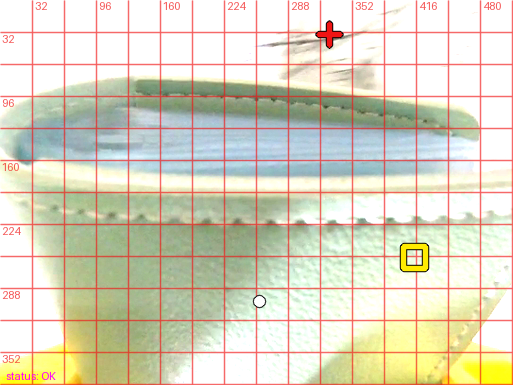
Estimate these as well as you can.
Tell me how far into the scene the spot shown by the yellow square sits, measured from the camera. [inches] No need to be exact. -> 2 inches
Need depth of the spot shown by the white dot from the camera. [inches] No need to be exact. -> 2 inches
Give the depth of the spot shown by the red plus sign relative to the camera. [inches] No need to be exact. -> 3 inches
